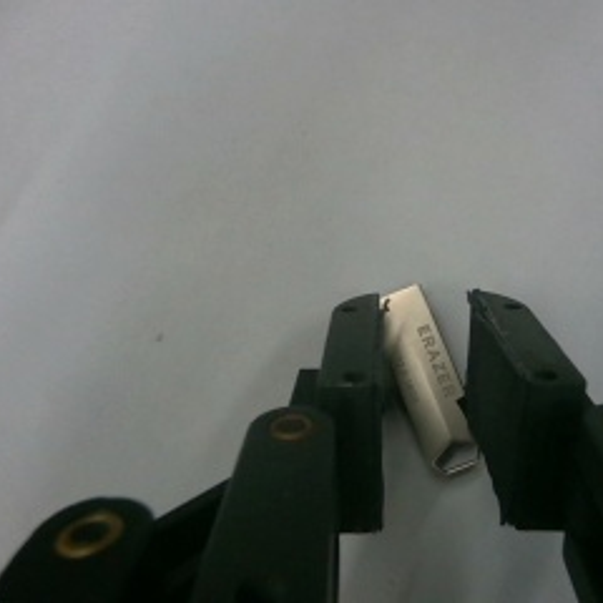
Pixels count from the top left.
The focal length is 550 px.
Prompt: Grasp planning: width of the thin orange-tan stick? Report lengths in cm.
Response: Not in view

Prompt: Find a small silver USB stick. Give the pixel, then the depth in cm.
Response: (428, 378), 9.4 cm

